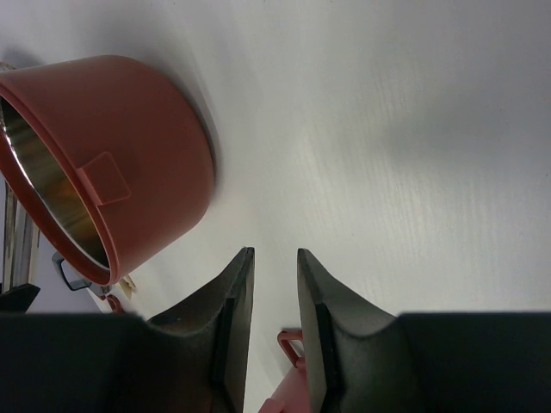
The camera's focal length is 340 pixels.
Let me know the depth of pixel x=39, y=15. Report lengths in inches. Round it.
12 inches.
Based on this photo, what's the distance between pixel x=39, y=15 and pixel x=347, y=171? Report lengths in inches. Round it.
12 inches.
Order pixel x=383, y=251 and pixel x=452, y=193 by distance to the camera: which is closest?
Pixel x=452, y=193.
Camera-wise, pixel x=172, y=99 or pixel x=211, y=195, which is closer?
Pixel x=172, y=99.
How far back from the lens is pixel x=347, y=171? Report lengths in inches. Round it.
7 inches.
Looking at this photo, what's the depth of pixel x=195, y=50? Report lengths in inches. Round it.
8 inches.
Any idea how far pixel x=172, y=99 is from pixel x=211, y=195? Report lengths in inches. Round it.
3 inches.
